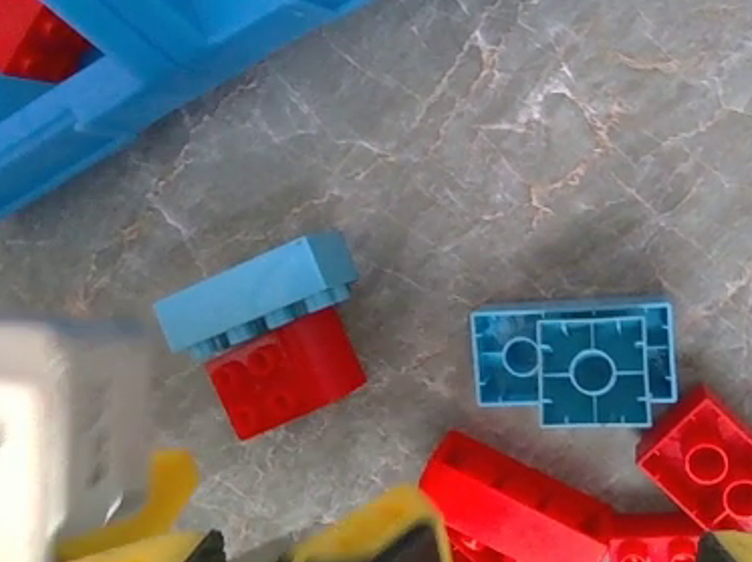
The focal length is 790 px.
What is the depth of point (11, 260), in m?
0.323
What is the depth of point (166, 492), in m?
0.257
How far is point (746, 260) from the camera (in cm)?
25.9
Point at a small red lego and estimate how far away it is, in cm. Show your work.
Location: (301, 367)
Edges: (222, 404), (350, 344)
Size in pixels = sqrt((350 - 222)^2 + (404 - 344)^2) = 141 px
Real size ≈ 5.1 cm
Distance = focal length * real size / size in pixels = 790 * 5.1 / 141 = 28.6 cm
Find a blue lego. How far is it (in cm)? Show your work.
Location: (297, 278)
Edges: (166, 335), (350, 257)
Size in pixels = sqrt((350 - 166)^2 + (335 - 257)^2) = 200 px
Real size ≈ 6.9 cm
Distance = focal length * real size / size in pixels = 790 * 6.9 / 200 = 27.3 cm
